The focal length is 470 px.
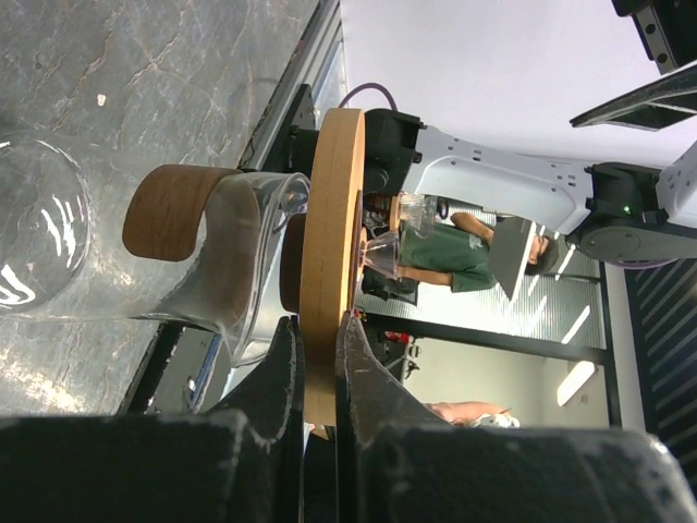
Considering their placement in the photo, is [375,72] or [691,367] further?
[691,367]

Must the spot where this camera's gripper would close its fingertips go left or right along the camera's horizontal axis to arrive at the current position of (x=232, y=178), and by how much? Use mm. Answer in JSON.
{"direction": "left", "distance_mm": 37}

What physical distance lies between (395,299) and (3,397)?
13.869ft

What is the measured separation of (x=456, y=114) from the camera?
83.5 cm

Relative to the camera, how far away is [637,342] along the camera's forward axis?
393.8 cm

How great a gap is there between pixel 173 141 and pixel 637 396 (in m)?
4.39

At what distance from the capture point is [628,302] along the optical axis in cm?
410.2

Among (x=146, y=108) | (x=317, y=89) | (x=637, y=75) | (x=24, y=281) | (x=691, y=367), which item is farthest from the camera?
(x=691, y=367)

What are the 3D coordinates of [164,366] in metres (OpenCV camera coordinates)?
(-0.142, 0.081, 0.357)

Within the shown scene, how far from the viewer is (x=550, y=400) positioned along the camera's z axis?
419.9 centimetres

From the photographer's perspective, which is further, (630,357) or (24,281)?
(630,357)

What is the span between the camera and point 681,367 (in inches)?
134.04

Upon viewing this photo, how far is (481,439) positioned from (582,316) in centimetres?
473.6

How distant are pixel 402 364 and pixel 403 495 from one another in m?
4.37

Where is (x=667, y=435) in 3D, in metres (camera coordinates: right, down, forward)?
(2.230, 1.220, 3.367)

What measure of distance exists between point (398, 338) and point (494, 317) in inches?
35.15

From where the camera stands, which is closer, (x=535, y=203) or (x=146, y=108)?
(x=146, y=108)

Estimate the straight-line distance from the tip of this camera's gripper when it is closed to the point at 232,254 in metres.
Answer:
0.04

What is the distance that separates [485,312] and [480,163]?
401.0 cm

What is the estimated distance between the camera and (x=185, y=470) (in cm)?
3.0

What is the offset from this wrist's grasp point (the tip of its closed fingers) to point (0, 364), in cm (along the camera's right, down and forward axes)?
(-15.4, 2.9, 6.2)

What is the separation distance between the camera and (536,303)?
431.4cm

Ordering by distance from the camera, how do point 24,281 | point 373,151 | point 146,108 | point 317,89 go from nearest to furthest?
point 24,281 → point 146,108 → point 373,151 → point 317,89

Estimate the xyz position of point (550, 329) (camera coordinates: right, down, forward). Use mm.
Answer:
(1799, 609, 4270)

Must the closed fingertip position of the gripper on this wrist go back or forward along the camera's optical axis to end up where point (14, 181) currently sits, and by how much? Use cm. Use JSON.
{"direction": "forward", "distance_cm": 5.7}

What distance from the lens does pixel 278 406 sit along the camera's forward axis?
0.08m

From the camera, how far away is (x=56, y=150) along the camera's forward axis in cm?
22.6
